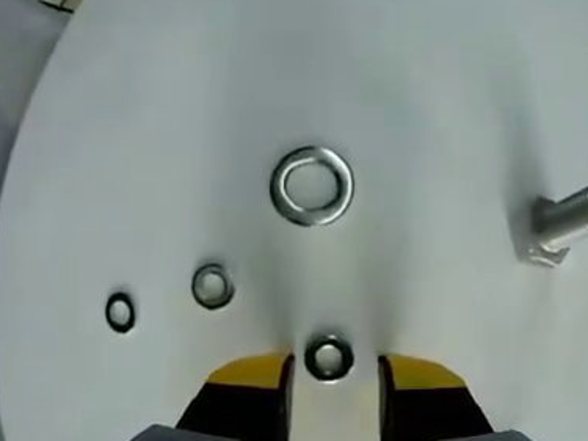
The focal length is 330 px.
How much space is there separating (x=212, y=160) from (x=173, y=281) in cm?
5.6

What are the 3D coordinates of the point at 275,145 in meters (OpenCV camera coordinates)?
(-0.009, -0.033, 0.146)

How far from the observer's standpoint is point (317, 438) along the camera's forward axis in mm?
113

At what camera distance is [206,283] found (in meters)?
0.13

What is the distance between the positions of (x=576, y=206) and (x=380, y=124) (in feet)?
0.30

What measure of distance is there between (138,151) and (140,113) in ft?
0.08

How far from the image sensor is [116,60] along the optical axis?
173 millimetres

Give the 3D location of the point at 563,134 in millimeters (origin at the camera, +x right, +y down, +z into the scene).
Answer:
(146, -47, 133)

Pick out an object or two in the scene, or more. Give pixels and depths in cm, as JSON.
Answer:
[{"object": "upright bolt", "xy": [584, 214], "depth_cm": 8.1}, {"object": "small washer", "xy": [328, 357], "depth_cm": 12.2}]

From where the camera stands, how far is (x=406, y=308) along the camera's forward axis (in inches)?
4.84

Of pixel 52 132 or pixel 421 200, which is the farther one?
pixel 52 132

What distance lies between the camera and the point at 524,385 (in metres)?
0.11

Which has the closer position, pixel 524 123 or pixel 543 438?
pixel 543 438

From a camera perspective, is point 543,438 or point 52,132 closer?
point 543,438

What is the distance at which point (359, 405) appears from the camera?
11.5 cm

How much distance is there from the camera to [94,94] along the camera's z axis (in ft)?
0.55

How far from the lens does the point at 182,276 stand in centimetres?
13.5

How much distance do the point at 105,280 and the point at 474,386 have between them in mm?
170
